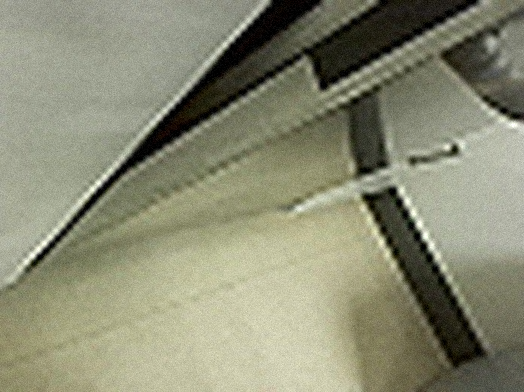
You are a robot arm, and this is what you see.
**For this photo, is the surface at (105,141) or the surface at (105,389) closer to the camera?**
The surface at (105,141).

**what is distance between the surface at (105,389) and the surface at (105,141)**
About 55.5 centimeters.

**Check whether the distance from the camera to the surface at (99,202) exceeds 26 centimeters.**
Yes.

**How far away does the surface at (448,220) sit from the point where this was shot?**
About 150.6 centimeters.

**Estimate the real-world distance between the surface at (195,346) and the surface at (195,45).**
About 76.1 centimeters.

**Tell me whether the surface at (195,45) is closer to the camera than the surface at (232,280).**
Yes.

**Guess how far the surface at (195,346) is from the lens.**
About 104.0 centimeters.

